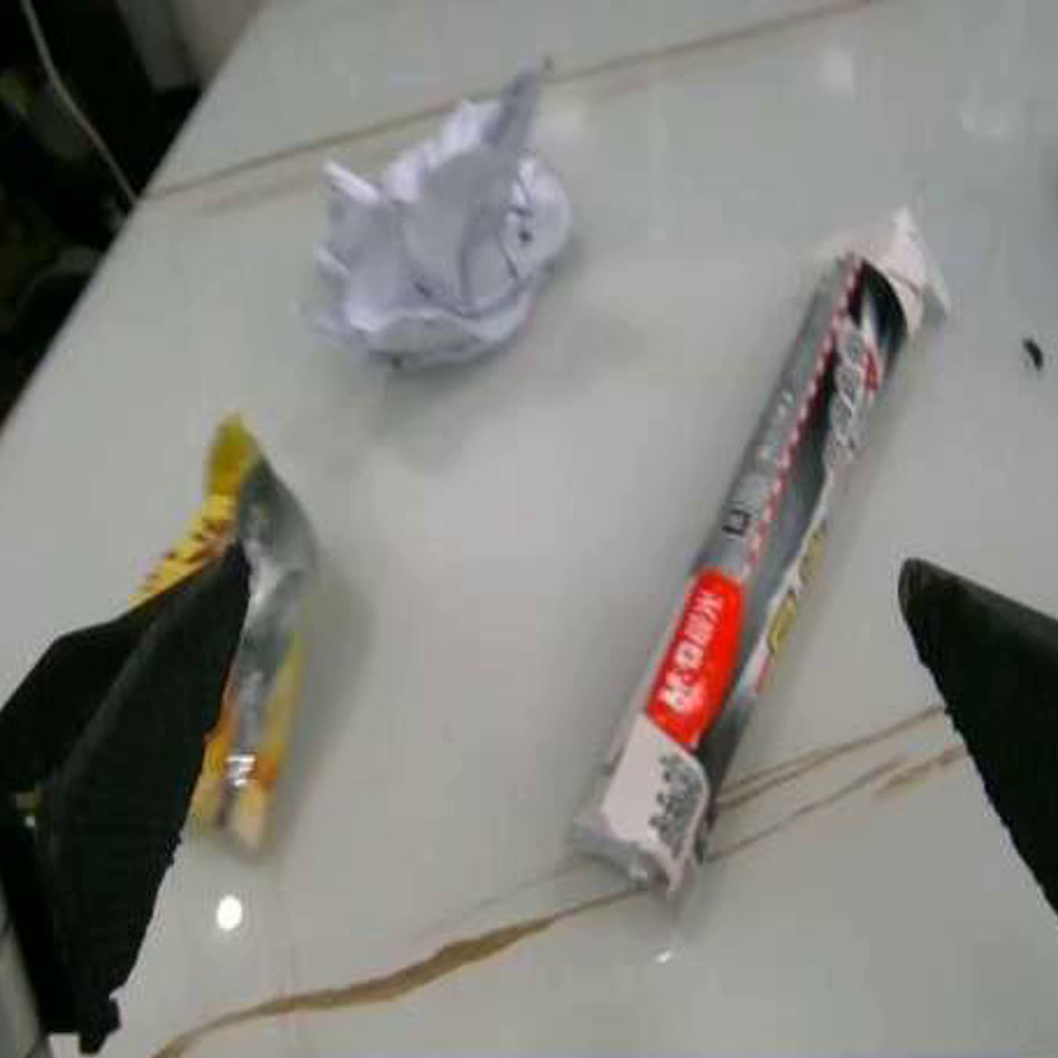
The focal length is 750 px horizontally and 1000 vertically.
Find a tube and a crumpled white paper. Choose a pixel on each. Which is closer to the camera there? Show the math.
Tube: pixel (759, 592), depth ~ 20.8 cm
Crumpled white paper: pixel (444, 221), depth ~ 29.0 cm
Comparison: 20.8 < 29.0
Answer: tube
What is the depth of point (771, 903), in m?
0.191
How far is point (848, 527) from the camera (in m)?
0.242
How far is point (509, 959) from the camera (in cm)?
19.9
